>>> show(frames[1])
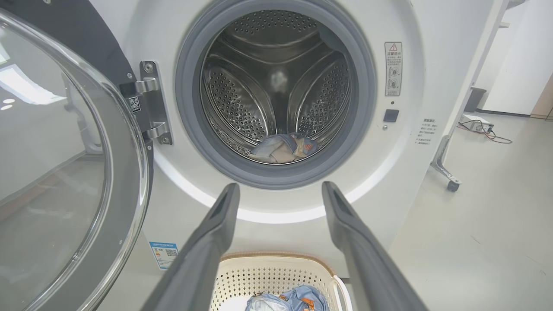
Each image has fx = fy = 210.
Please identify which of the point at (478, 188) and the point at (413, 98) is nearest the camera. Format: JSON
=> {"value": "point at (413, 98)"}
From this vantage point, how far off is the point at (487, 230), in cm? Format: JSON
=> {"value_cm": 72.0}
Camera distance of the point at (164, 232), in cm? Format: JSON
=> {"value_cm": 43.5}
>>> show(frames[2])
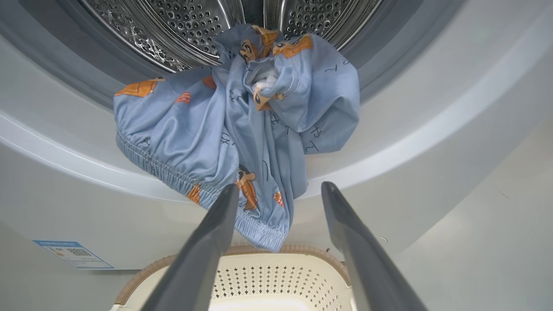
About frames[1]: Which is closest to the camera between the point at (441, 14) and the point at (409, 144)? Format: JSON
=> {"value": "point at (441, 14)"}
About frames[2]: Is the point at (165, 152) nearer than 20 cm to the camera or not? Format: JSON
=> {"value": true}
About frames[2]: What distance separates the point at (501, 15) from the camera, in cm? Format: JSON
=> {"value_cm": 11.3}
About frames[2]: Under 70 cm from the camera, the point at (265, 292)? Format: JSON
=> {"value": true}
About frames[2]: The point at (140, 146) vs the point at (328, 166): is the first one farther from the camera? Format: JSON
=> {"value": false}
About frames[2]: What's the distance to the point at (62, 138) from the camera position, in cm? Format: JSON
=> {"value_cm": 15.4}
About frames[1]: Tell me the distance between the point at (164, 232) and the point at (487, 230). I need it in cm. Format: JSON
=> {"value_cm": 103.7}
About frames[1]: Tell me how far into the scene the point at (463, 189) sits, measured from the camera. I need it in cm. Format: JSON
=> {"value_cm": 91.8}
